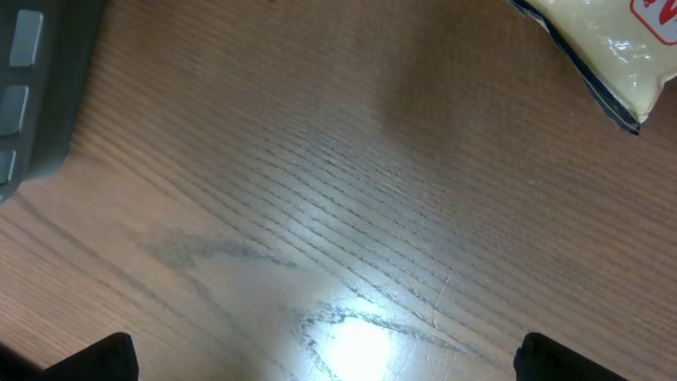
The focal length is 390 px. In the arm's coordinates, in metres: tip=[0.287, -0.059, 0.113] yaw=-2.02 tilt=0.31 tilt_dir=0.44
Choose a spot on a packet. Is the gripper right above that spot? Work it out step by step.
Packet: pixel (629, 41)
Where the gripper would land: (376, 222)
Offset right in the picture: about 0.087 m
Offset up in the picture: about 0.082 m
Picture right, in the arm's axes = (cos(yaw), sin(yaw)) = (cos(-2.02), sin(-2.02)) = (-0.434, -0.901)
Picture up, in the arm's axes = (-sin(yaw), cos(yaw)) = (0.901, -0.434)
Move = offset right * picture right + offset up * picture up = 0.087 * (-0.434, -0.901) + 0.082 * (0.901, -0.434) = (0.036, -0.114) m
Target = tip + move = (0.287, -0.059) + (0.036, -0.114) = (0.323, -0.173) m
Length of the move = sqrt(0.036^2 + (-0.114)^2) = 0.120 m
Lined up (within 0.02 m)? 0.120 >= 0.02, so no
